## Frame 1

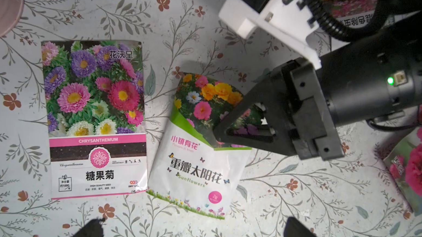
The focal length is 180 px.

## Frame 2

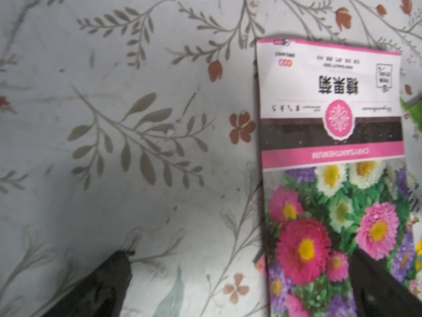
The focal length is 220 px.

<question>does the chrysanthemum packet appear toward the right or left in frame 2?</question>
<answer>right</answer>
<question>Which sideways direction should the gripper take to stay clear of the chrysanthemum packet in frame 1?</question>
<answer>right</answer>
